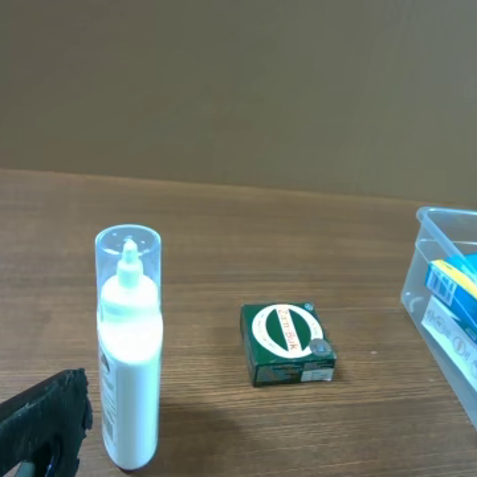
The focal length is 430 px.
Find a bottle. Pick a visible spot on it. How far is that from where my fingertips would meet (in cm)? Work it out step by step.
Where the fingertips would meet: at (296, 391), depth ≈ 9.5 cm
Bottle: at (129, 245), depth ≈ 20.3 cm
Ahead = object depth - fingertip depth = 20.3 - 9.5 = 10.8 cm
Right of the fingertips ≈ -8.0 cm
Down from the fingertips ≈ -3.1 cm
Straight-line distance = sqrt(ahead^2 + right^2 + down^2) = sqrt(10.8^2 + (-8.0)^2 + (-3.1)^2) = 13.8 cm
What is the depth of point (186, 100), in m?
0.540
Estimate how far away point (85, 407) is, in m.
0.095
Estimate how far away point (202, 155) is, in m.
0.582
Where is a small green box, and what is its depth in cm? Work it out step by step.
Pixel: (290, 357)
Edge pixels: (245, 346), (326, 340)
Apparent size = sqrt((326 - 245)^2 + (346 - 340)^2) = 81 px
True size ≈ 6.2 cm
Depth = focal length * true size / apparent size = 430 * 6.2 / 81 = 32.9 cm
